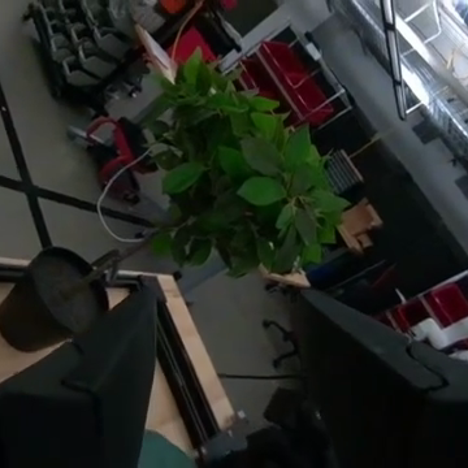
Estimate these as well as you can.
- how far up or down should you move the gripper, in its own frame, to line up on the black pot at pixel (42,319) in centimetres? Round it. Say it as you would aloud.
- down: twenty centimetres
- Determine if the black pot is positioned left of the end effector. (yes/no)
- yes
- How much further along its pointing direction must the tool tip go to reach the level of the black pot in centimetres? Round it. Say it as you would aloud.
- thirty-two centimetres
